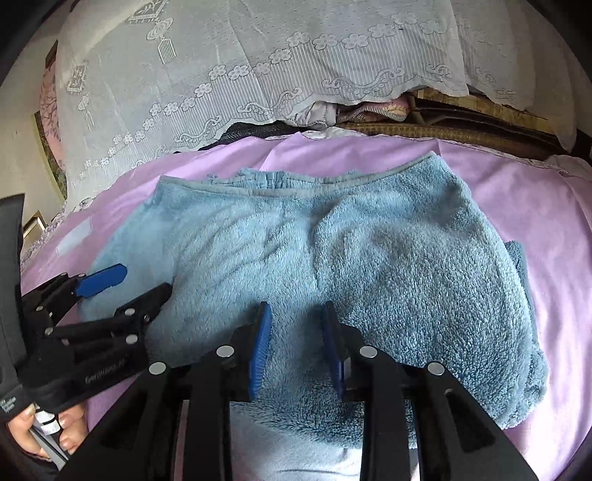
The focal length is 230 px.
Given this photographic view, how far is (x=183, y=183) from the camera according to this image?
0.213 meters

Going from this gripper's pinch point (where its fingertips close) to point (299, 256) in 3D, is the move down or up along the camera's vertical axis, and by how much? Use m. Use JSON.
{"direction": "up", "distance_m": 0.033}

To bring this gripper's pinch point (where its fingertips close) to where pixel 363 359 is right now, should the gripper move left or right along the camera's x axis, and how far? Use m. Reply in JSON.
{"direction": "right", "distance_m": 0.023}

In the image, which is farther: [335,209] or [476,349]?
[335,209]

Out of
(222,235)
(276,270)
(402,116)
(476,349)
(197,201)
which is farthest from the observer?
(402,116)

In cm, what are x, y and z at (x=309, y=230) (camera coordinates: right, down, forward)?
(0.8, -1.4, 15.8)

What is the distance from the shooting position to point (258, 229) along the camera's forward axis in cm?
16.2

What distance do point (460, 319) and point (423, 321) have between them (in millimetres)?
20

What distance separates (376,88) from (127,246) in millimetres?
492

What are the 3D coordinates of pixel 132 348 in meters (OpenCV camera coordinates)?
(-0.086, 0.051, 0.086)

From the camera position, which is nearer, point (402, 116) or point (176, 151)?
point (402, 116)

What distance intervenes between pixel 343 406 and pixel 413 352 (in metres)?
0.041

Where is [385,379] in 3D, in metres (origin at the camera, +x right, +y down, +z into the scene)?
(0.030, 0.043, 0.064)

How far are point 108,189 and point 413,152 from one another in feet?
2.730

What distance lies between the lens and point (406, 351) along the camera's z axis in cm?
8.8

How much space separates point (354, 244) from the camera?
0.137m

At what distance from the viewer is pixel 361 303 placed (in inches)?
4.39

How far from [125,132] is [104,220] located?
17.17 inches

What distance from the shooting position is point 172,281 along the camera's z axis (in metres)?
0.151

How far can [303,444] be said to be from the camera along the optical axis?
0.075 metres

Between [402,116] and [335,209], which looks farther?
[402,116]

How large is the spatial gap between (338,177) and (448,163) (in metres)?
0.155

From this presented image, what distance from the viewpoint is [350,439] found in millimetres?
73

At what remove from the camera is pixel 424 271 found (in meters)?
0.108

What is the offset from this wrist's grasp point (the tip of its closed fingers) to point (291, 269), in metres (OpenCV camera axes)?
(-0.005, -0.025, 0.005)

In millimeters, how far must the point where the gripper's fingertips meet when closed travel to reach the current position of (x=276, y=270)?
29

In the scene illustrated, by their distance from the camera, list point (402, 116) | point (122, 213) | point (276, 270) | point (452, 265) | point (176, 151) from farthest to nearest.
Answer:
1. point (176, 151)
2. point (402, 116)
3. point (122, 213)
4. point (276, 270)
5. point (452, 265)
